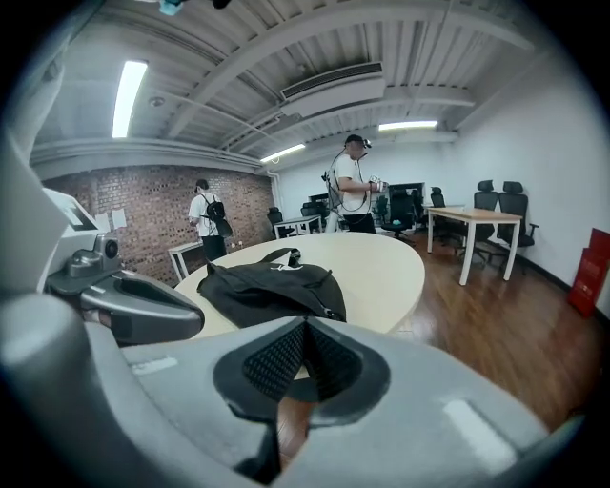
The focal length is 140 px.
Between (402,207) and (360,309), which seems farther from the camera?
(402,207)

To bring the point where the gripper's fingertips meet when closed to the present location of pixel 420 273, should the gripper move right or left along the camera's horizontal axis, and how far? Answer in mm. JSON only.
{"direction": "right", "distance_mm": 305}

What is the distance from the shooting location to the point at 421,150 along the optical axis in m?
2.892

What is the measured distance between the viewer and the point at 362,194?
1280mm

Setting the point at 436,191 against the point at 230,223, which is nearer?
the point at 436,191

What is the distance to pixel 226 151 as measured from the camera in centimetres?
260.6

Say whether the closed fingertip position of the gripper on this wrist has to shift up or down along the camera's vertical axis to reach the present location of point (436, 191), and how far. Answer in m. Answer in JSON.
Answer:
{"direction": "up", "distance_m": 1.215}

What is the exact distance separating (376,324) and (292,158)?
4.505 metres

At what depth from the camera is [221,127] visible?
2119mm

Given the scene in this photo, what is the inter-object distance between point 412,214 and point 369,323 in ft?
9.351

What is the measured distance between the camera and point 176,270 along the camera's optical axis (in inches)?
83.41

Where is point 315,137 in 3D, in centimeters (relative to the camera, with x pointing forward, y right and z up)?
(361.6, 26.1, 317.0)

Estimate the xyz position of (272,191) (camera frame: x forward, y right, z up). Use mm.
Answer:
(4957, -1263, 2007)

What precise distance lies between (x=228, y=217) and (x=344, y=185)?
3.144 metres

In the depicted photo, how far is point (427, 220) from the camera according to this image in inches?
118.12

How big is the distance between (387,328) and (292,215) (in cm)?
514.3

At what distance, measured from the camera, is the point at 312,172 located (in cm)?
436.4

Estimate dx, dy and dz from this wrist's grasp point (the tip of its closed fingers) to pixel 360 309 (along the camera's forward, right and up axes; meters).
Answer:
(0.150, 0.111, -0.069)

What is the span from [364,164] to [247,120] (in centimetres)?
323.2

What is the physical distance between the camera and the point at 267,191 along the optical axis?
470.3cm

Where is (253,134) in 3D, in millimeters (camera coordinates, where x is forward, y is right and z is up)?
(2366, -1079, 2237)

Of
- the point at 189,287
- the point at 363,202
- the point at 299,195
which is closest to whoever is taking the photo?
the point at 189,287

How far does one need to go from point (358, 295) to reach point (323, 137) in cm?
470.1

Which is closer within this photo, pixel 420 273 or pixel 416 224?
pixel 420 273

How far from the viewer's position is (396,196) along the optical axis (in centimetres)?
265.1

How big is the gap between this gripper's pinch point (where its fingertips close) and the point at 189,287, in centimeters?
57.6

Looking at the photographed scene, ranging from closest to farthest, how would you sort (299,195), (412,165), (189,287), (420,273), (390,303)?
(390,303), (420,273), (189,287), (412,165), (299,195)
